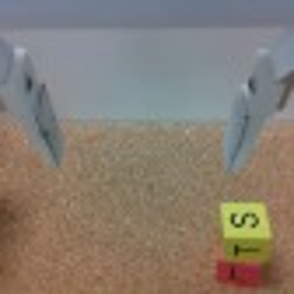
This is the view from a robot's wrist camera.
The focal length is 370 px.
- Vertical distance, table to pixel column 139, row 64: 61 millimeters
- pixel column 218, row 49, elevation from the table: 79 millimeters
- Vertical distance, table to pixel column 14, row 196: 0 millimeters
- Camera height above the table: 309 millimeters
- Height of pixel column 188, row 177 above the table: 0 millimeters
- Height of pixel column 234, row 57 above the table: 68 millimeters
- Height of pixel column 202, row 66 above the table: 57 millimeters
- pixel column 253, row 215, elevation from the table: 71 millimeters
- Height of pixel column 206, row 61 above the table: 64 millimeters
